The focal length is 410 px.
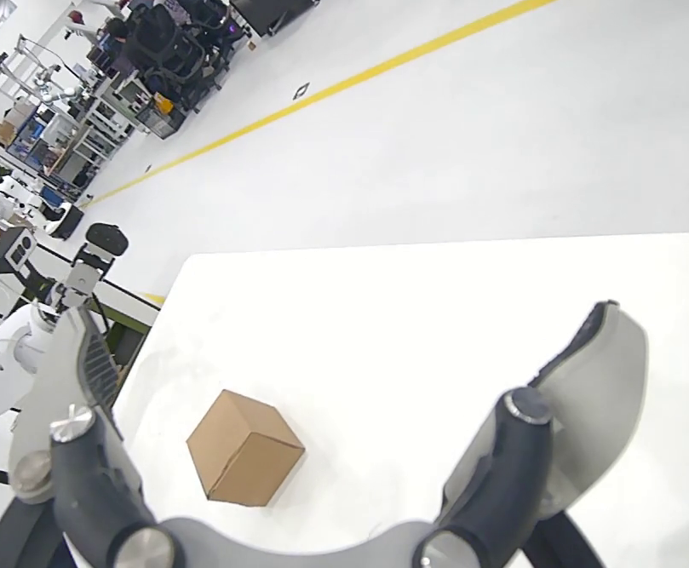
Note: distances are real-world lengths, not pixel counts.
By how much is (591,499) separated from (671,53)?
4.518ft

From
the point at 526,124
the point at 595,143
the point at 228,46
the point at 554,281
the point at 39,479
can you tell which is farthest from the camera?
the point at 228,46

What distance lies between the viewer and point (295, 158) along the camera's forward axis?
2.208m

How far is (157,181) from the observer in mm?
3554

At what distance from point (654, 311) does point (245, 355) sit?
19.27 inches

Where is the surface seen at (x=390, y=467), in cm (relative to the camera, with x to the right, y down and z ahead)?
(4.2, 17.2, 38.3)

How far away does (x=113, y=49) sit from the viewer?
334.9 centimetres

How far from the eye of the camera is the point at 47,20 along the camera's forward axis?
5212mm

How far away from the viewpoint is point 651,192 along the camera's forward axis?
0.969 meters

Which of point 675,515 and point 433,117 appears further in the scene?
point 433,117

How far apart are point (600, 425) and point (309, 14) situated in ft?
13.060

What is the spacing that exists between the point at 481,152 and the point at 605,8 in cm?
65.5

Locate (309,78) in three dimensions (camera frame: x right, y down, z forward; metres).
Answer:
(-0.241, -1.376, 2.623)

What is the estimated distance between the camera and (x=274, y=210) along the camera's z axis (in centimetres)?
207.5

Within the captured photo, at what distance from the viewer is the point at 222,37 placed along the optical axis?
3.632 metres

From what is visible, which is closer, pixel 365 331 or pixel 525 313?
pixel 525 313

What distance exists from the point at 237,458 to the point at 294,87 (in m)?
2.761

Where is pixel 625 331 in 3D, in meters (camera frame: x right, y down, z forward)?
(0.060, 0.010, 0.087)

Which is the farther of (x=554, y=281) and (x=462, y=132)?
(x=462, y=132)

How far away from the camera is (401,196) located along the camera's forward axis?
1538 millimetres

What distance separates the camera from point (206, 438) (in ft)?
1.429

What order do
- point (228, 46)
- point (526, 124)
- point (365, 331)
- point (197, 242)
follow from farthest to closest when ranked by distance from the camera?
point (228, 46) > point (197, 242) > point (526, 124) > point (365, 331)

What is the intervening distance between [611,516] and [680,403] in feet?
0.293
